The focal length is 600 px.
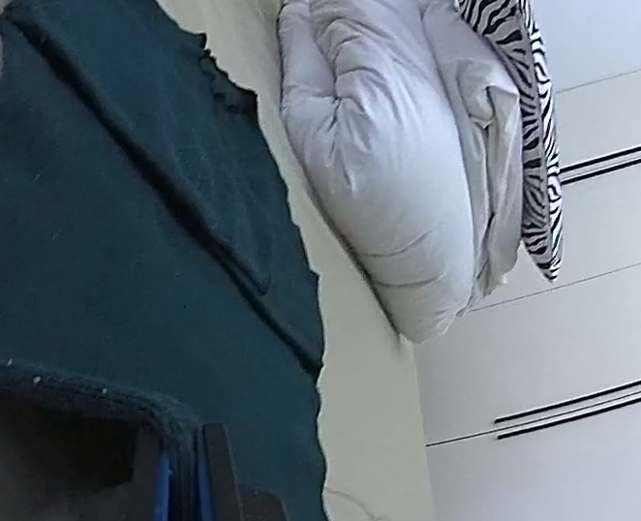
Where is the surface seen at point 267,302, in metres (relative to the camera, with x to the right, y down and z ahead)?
(-0.047, 0.038, 0.530)

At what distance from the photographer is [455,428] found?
2.04m

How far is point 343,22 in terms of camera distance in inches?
35.67

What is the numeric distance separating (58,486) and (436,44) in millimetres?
878

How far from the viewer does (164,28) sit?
0.47 m

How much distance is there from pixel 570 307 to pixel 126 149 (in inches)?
81.70

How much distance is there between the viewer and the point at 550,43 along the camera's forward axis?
232.1 cm

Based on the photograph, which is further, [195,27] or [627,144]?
[627,144]

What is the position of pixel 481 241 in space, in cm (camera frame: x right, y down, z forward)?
(30.1, -3.6, 107.2)

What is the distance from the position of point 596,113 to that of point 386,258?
6.639 feet

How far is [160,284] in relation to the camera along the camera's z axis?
35.4cm

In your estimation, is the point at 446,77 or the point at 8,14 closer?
the point at 8,14

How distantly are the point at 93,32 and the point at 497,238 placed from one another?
2.870 ft

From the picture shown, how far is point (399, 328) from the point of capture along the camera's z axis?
3.997 ft

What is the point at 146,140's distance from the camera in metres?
0.36

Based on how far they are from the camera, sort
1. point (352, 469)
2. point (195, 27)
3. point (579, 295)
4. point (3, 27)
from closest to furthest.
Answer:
point (3, 27) → point (195, 27) → point (352, 469) → point (579, 295)

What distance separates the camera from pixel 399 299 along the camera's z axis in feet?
3.57

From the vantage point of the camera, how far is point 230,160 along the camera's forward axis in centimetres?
52.6

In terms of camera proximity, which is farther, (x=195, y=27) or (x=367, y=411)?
(x=367, y=411)

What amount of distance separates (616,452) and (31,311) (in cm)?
209.8

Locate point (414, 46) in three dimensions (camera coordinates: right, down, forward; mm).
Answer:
(160, -330, 885)

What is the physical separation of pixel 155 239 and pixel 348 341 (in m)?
0.50

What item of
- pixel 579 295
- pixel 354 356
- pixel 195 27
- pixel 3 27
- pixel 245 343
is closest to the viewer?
pixel 3 27
